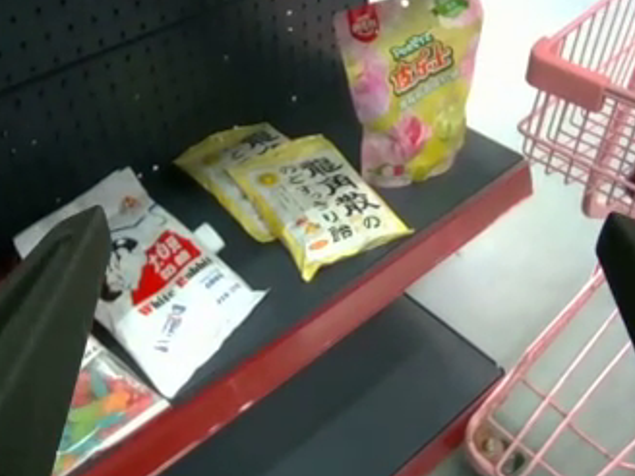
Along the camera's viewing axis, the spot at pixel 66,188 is 66.2 cm out.
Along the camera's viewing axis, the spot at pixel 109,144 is 67.2 cm out.
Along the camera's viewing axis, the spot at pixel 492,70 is 203.8 cm out.
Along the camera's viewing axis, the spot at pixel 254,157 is 70.6 cm out.
